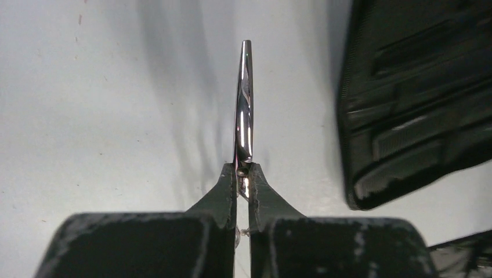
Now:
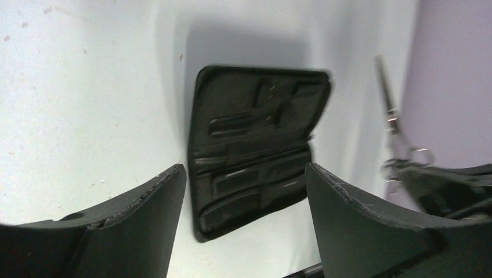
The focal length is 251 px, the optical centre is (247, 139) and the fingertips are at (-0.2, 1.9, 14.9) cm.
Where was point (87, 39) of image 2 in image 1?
out of view
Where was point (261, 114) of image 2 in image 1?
[467, 18]
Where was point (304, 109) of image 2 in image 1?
out of view
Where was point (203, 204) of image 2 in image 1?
[360, 168]
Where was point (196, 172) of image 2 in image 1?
[349, 129]
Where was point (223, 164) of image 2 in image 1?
[389, 112]
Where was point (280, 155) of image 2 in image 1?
[485, 83]
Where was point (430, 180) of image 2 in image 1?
out of view
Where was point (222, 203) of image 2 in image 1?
[386, 164]
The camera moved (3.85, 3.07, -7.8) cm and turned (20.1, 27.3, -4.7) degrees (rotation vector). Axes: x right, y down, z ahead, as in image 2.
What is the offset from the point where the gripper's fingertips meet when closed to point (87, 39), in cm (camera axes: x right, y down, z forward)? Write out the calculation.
Match in image 1: out of view, so can't triangulate
Depth ≈ 20.8 cm
Right of the camera ≈ -13.5 cm
Down from the camera ≈ -8.4 cm
Offset = (right, down, depth) − fingertips = (-13.5, -8.4, 20.8) − (-0.2, 1.9, 14.9) = (-13.3, -10.3, 5.9) cm
Is that point where the fingertips would close? no
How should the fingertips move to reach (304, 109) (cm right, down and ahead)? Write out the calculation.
Match in image 1: out of view, so can't triangulate
Depth ≈ 36.5 cm
Right of the camera = (x − centre x) × depth / focal length = (304 − 247) × 36.5 / 251 = 8.3 cm
Down from the camera = (y − centre y) × depth / focal length = (109 − 139) × 36.5 / 251 = -4.4 cm
Offset = (right, down, depth) − fingertips = (8.3, -4.4, 36.5) − (-0.2, 1.9, 14.9) = (8.5, -6.3, 21.6) cm
Is that point where the fingertips would close? no
